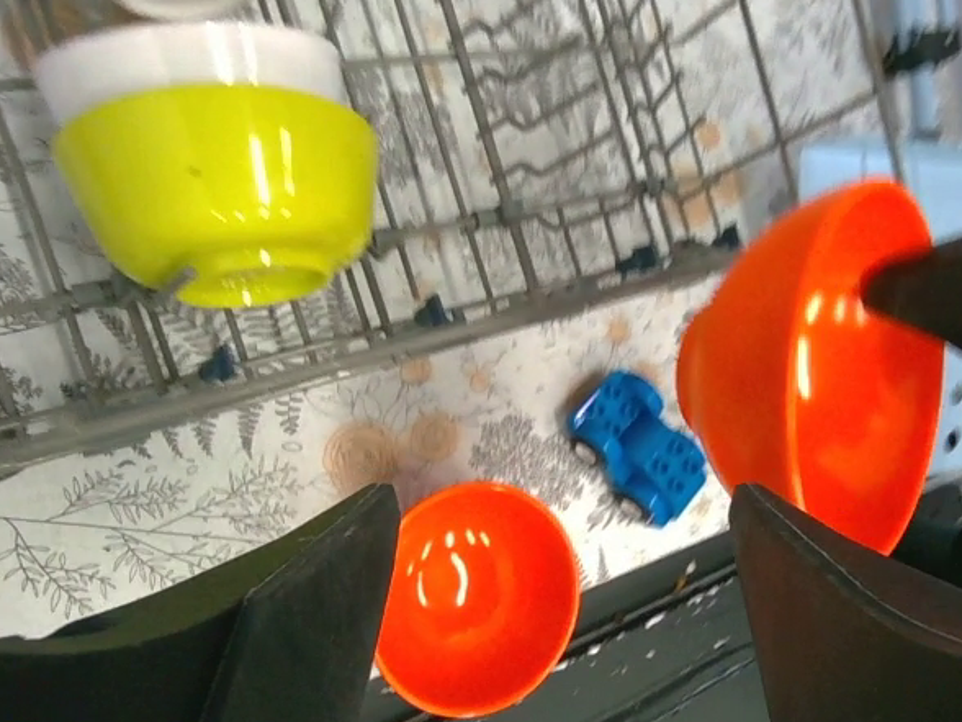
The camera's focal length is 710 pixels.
does the gripper's pointing line pass within 5 centimetres of the yellow-green bowl at [221, 172]
Return JSON. Answer: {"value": false}
The yellow-green bowl at [221, 172] — depth? Answer in centimeters. Return JSON. Answer: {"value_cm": 22.7}
Is the white bowl at [110, 64] on the gripper's right or left side? Return JSON. Answer: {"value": "left"}
How far does the orange bowl at [481, 609] sit to either side of the jaws? Answer in centimeters. Return JSON. Use signs: + is left. Answer: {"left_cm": 4.9}
Along the direction of approach, how far does the white bowl at [110, 64] lie ahead of the tips? Answer in centimeters. Return JSON. Answer: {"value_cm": 15.1}
